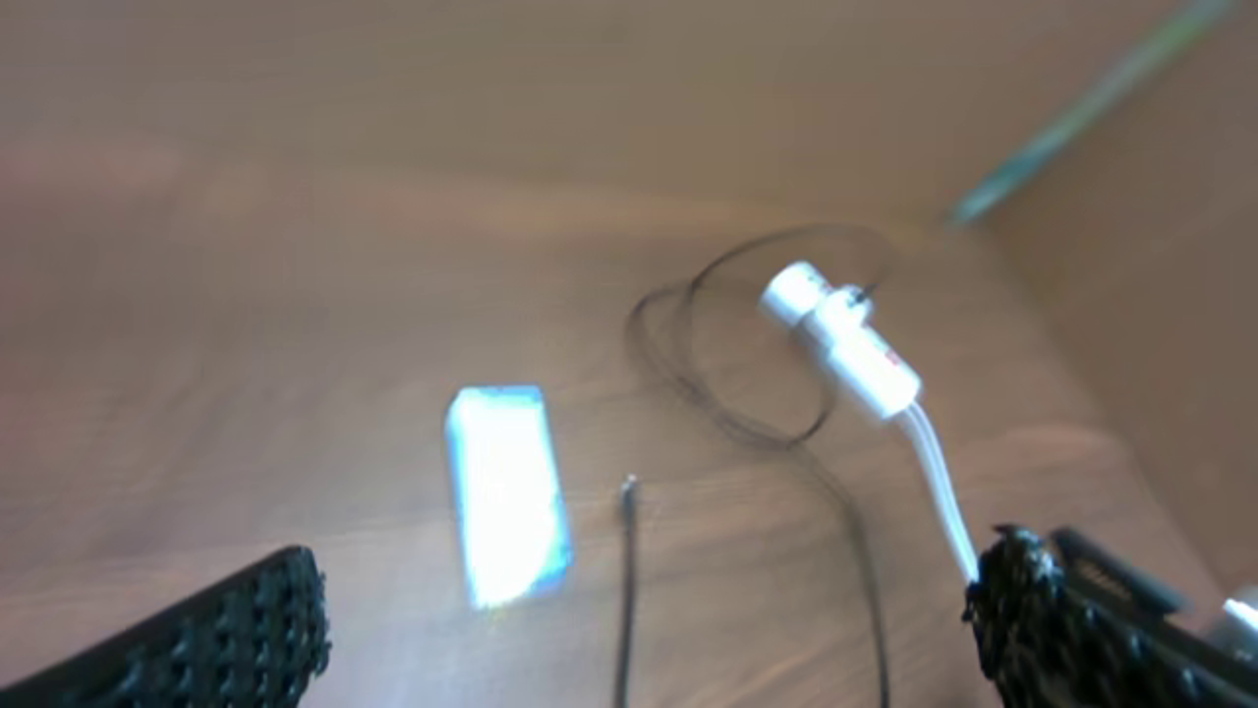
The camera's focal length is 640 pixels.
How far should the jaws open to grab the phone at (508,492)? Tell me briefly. Around 82 mm across.
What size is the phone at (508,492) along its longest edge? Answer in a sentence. It comes to about 175 mm.
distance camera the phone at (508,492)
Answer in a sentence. It's roughly 508 mm from the lens.
